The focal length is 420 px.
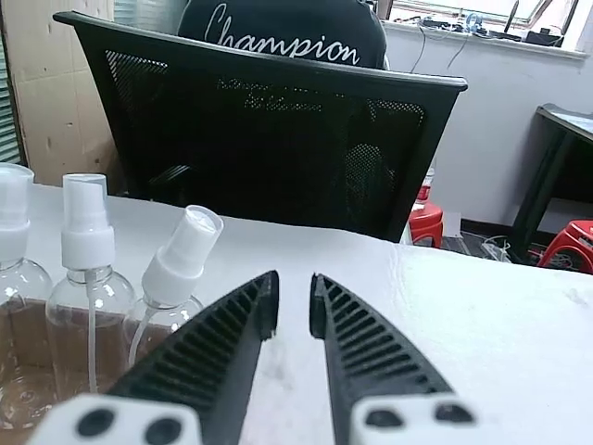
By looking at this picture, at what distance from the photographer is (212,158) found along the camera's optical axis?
1.845 ft

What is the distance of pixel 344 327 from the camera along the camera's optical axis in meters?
0.108

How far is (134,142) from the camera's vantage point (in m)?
0.588

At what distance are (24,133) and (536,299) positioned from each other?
113.5 cm

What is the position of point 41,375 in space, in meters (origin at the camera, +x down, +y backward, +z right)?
(0.087, -0.238, -0.151)

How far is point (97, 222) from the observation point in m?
0.196

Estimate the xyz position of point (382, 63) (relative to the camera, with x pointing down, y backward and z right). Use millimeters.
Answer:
(-311, -817, 148)

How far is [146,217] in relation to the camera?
0.466 metres

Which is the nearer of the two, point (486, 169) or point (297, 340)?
point (297, 340)

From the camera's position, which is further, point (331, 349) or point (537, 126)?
point (537, 126)

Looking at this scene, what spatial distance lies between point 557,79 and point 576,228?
0.852 metres

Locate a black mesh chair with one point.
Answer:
(279,139)

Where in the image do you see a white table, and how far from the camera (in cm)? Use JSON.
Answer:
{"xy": [491, 335], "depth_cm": 36.7}

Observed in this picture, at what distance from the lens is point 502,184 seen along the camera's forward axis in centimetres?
209.0

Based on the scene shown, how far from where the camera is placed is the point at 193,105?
1.674ft

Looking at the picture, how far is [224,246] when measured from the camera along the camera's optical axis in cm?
43.6

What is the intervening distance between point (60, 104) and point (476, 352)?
1182 millimetres

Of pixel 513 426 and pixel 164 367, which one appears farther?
pixel 513 426

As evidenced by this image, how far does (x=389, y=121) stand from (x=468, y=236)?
174.2 cm
